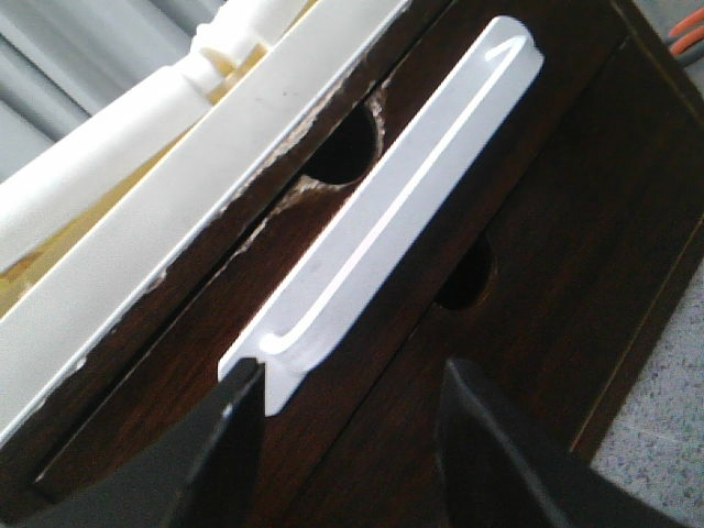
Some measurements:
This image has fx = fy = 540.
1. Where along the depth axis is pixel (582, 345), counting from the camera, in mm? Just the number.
265
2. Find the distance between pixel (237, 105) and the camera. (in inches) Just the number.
8.5
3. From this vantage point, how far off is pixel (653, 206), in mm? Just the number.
285
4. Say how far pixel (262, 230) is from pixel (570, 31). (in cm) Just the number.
18.2
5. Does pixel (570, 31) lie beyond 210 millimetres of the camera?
Yes
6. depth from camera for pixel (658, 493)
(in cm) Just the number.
23.4
